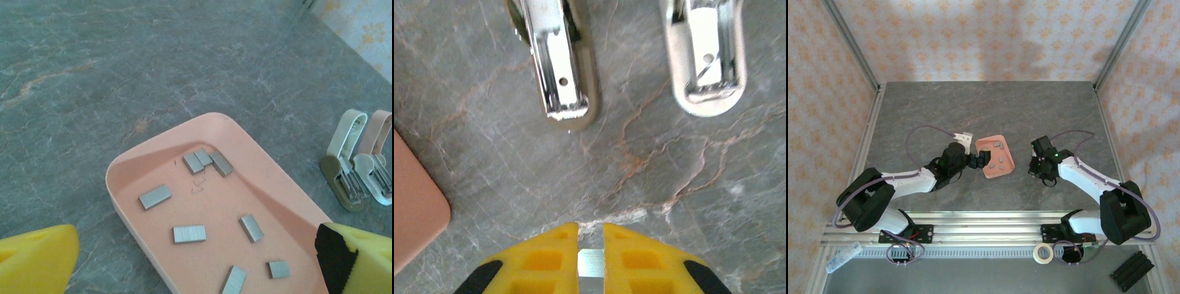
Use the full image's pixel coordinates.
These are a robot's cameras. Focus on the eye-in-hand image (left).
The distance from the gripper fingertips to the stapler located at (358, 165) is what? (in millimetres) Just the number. 296
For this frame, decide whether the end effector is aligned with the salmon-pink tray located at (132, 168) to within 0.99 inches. No.
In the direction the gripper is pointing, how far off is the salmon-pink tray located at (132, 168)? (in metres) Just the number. 0.095
